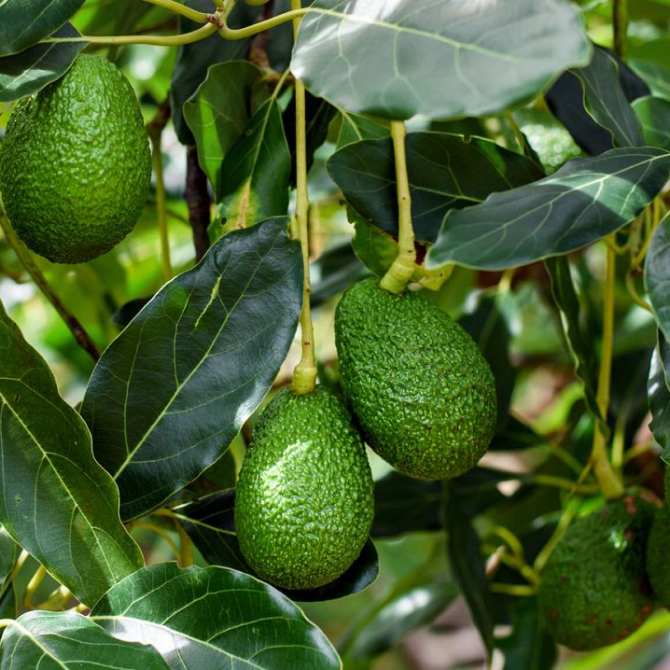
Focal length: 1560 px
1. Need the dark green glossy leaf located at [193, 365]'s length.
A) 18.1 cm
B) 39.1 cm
A) 18.1 cm
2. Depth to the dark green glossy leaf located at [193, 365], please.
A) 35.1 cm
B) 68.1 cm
B) 68.1 cm
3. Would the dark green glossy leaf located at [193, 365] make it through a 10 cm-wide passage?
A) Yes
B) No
A) Yes
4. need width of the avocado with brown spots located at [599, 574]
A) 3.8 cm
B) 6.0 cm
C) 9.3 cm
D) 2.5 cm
B) 6.0 cm
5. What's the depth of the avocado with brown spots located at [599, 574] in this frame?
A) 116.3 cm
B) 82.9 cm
B) 82.9 cm
